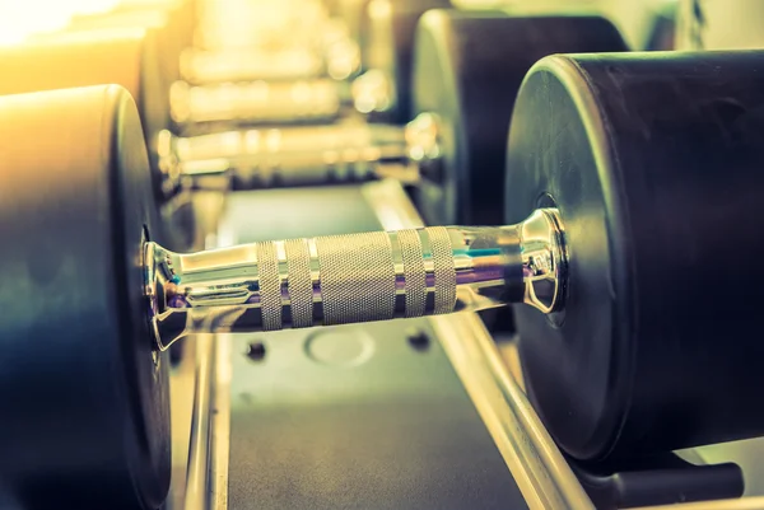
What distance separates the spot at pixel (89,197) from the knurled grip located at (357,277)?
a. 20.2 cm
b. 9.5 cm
b.

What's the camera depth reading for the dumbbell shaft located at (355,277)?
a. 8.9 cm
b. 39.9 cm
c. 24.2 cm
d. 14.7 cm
b.

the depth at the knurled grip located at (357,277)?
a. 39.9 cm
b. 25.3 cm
a.

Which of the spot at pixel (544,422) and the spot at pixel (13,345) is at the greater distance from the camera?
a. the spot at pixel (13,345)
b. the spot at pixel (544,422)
b.

